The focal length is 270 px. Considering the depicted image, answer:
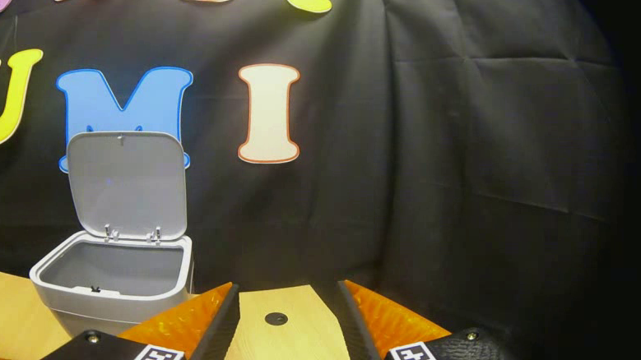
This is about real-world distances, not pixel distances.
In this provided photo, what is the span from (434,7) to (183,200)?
0.91 meters

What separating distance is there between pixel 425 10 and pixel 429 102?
0.37m

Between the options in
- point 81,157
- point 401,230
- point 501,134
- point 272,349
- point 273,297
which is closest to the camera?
point 81,157

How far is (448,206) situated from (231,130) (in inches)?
24.66

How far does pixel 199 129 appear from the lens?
1.960 ft

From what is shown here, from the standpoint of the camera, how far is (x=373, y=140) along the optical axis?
777 millimetres

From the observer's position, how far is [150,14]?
446mm

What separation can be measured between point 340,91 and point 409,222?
0.49m

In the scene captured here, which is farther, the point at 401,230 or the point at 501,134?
the point at 401,230

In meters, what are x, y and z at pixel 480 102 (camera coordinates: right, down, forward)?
(0.431, -0.227, 0.578)

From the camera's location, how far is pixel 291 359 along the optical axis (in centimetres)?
43.0

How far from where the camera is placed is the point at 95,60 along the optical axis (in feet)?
1.32

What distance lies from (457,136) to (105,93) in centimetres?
90.8

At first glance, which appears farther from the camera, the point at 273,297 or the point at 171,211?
the point at 273,297

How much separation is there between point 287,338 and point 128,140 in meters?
0.56

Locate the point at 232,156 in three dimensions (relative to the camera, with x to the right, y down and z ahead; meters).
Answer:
(-0.227, -0.069, 0.654)

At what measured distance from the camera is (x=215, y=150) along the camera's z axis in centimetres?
62.8

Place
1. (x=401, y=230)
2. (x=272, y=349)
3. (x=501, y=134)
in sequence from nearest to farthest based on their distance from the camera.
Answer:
(x=272, y=349) < (x=501, y=134) < (x=401, y=230)

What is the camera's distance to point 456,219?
65.0 centimetres

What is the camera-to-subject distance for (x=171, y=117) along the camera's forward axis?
0.55 metres

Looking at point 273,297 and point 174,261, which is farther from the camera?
point 273,297

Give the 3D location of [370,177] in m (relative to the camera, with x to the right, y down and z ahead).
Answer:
(0.152, -0.009, 0.787)

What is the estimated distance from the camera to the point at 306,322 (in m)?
0.57
